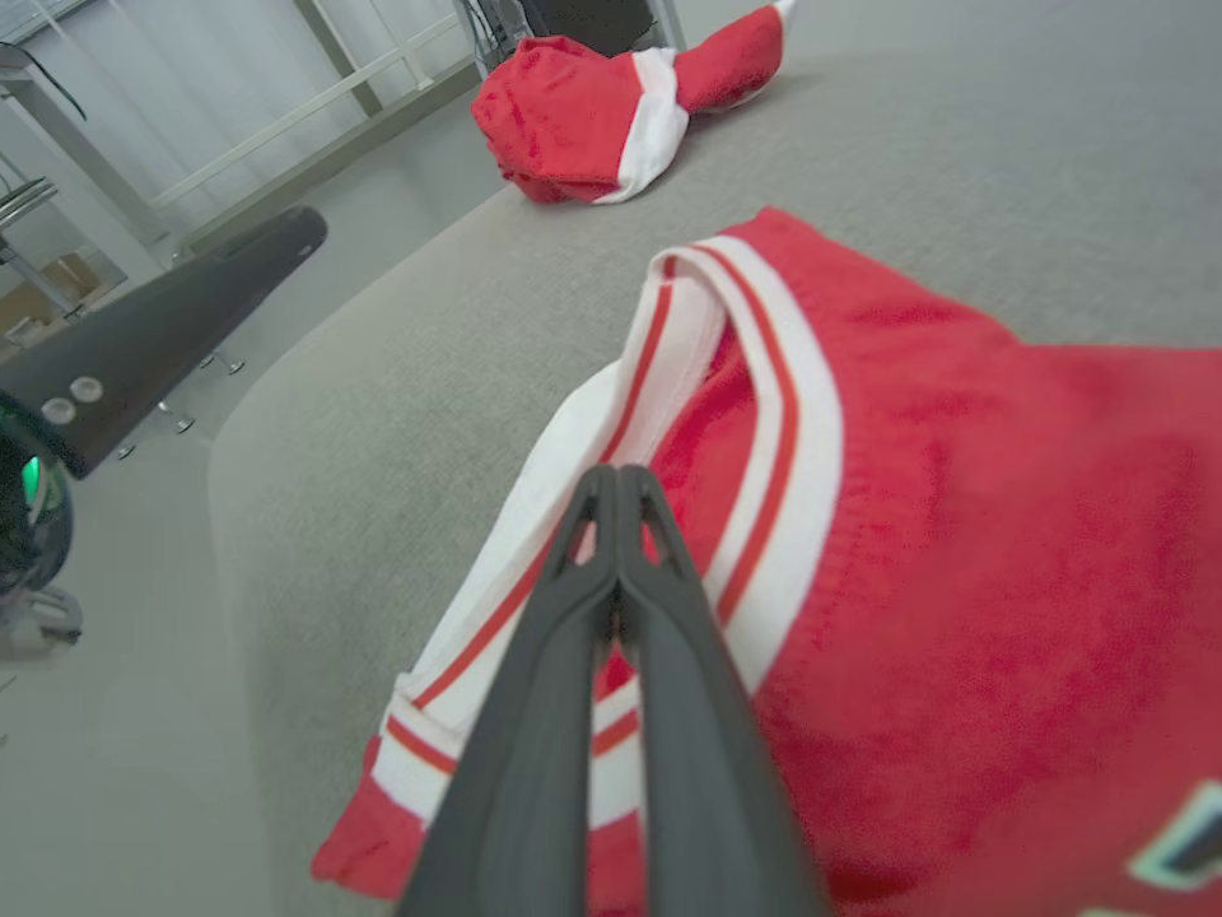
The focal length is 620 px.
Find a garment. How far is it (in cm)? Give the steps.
Pixel: (584, 112)
Opposite edges: (484, 133), (756, 92)
Size in pixels = √((756 − 484)² + (133 − 92)²) = 275 px
Physical size ≈ 16.4 cm
Distance from the camera = focal length × physical size ÷ size in pixels = 620 × 16.4 ÷ 275 = 37.0 cm
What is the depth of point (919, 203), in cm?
23.0
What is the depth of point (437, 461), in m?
0.233
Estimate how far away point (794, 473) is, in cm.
11.0
